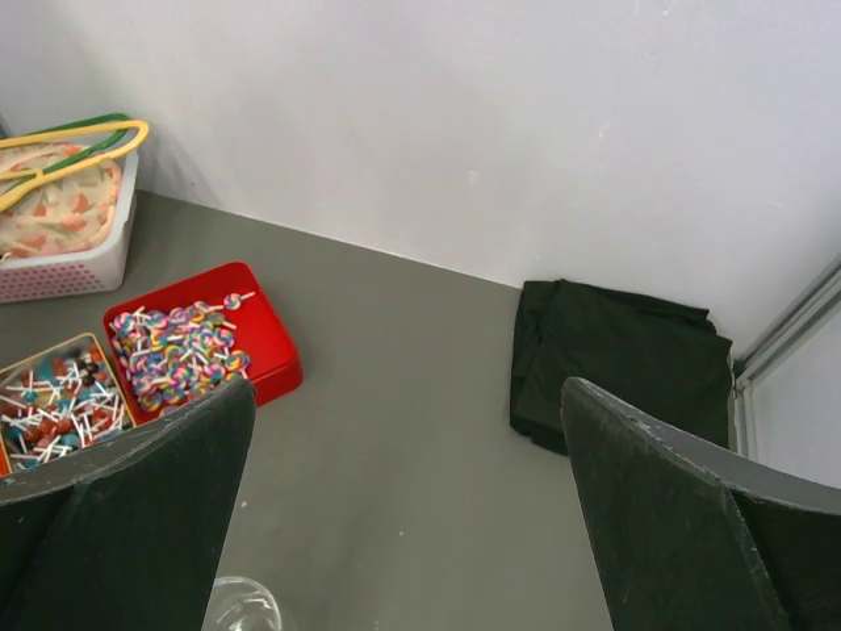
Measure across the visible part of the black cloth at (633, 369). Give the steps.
Actual size ≈ 26.0 cm
Opposite edges: (512, 364), (731, 374)
Size in the image = √((731 - 512)² + (374 - 364)²) = 219 px
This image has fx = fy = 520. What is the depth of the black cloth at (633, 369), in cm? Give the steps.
Distance from the camera = focal length · actual size / size in the image = 520 · 26.0 / 219 = 61.7 cm
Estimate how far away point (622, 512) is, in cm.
10.5
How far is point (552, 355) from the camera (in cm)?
62.1
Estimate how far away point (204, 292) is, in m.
0.682
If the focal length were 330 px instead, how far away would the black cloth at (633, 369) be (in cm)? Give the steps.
Distance from the camera = focal length · actual size / size in the image = 330 · 26.0 / 219 = 39.2 cm
